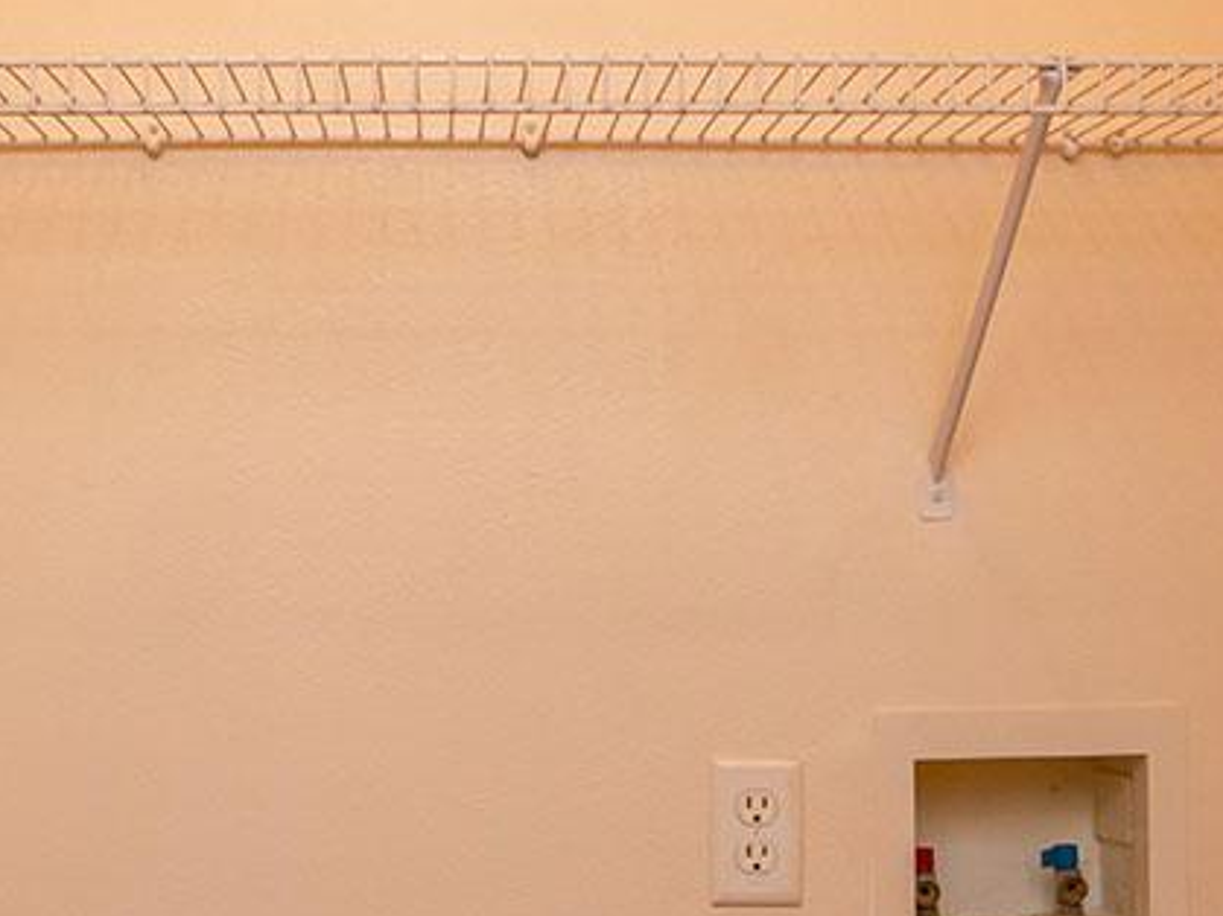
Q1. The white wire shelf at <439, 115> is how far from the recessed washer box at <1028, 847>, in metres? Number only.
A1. 0.71

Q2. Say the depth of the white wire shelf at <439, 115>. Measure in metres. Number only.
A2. 1.43

